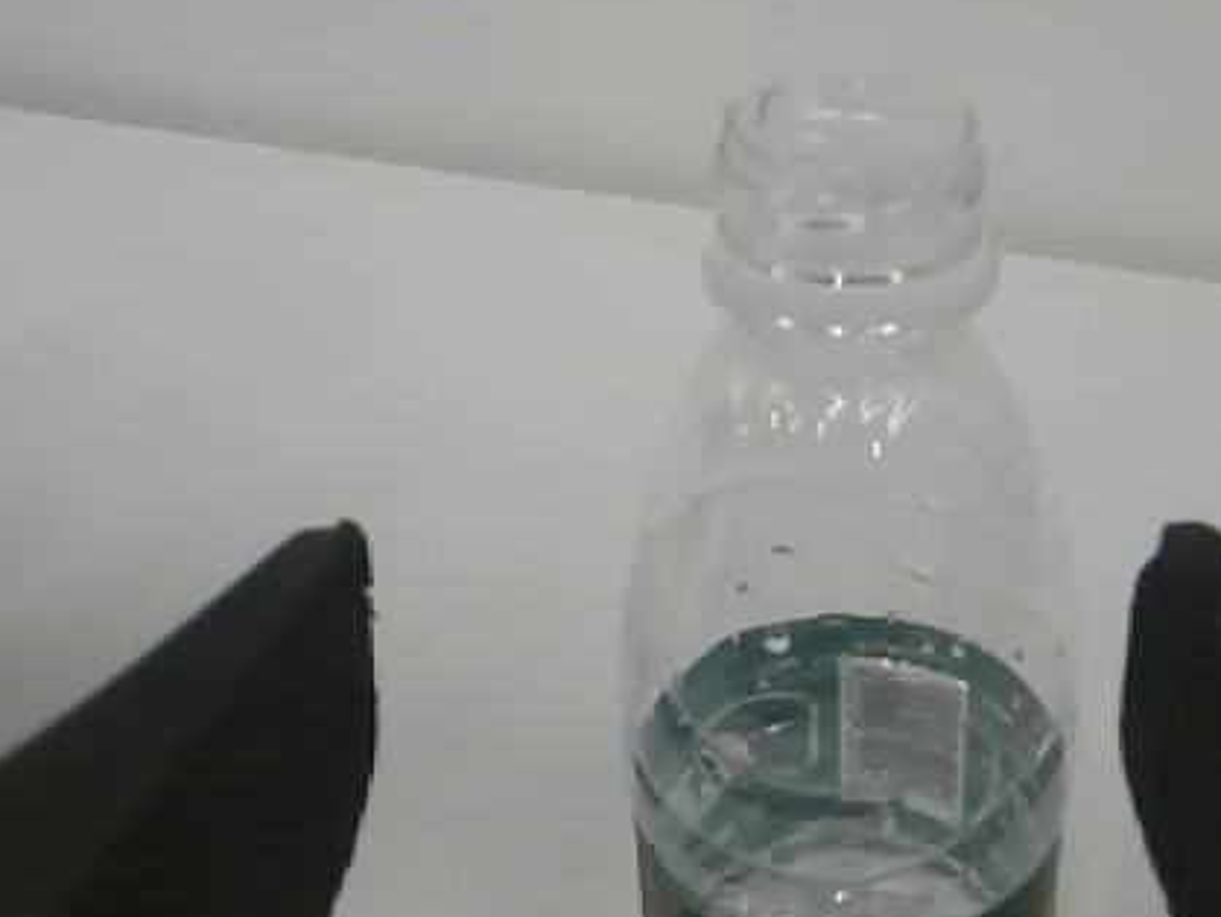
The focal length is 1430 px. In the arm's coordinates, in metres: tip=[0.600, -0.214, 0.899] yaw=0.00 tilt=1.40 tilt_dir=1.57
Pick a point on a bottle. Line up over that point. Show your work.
Bottle: pixel (851, 638)
Spot straight below the gripper: below the image
Offset right in the image ≈ 0.018 m
Offset up in the image ≈ 0.055 m
Image right, in the arm's axes = (cos(yaw), sin(yaw)) = (cos(0.00), sin(0.00)) = (1.000, 0.000)
Image up, in the arm's axes = (-sin(yaw), cos(yaw)) = (0.000, 1.000)
Move = offset right × image right + offset up × image up = 0.018 × (1.000, 0.000) + 0.055 × (0.000, 1.000) = (0.018, 0.055) m
Target = tip + move = (0.600, -0.214) + (0.018, 0.055) = (0.618, -0.159) m
Distance to move = √(0.018² + 0.055²) = 0.058 m
Lined up before moving (within 0.02 m)? 0.058 ≥ 0.02, so no
